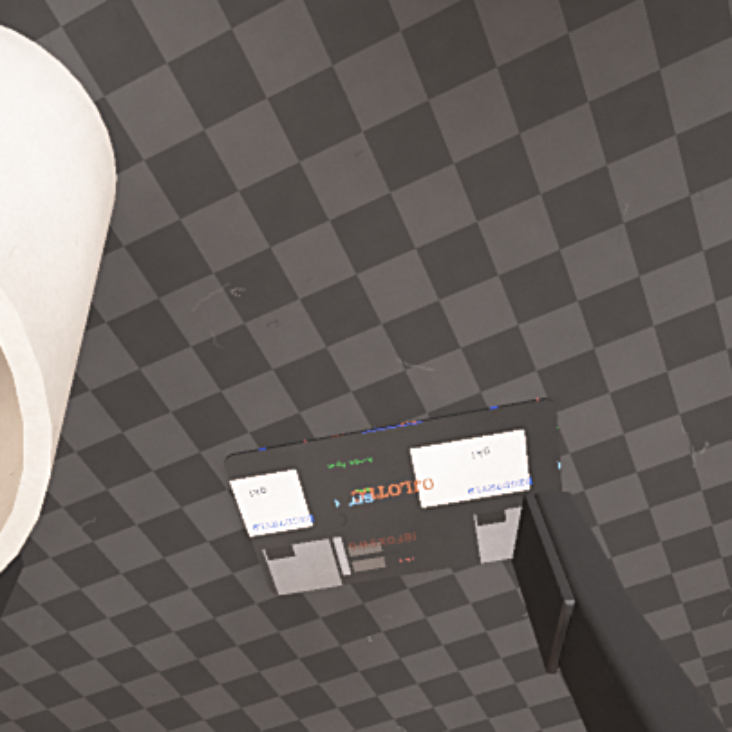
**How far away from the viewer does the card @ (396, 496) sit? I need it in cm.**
It's roughly 19.6 cm from the lens.

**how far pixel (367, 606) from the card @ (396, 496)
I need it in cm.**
Just about 4.5 cm.

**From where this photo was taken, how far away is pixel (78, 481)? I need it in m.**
About 0.188 m from the camera.

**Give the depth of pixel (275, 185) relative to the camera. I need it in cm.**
Its depth is about 14.8 cm.

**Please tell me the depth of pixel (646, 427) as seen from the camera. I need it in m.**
Approximately 0.190 m.

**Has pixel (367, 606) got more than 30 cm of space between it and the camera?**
No

